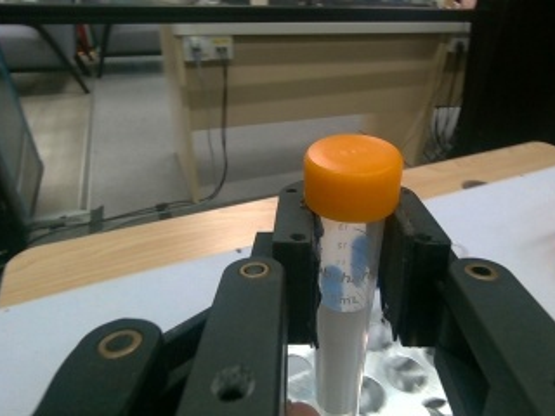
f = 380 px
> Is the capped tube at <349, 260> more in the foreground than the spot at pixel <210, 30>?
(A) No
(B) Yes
B
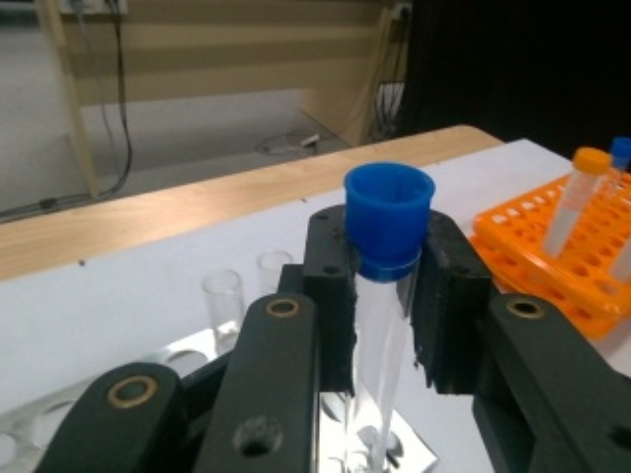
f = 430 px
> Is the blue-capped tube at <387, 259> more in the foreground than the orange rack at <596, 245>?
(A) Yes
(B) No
A
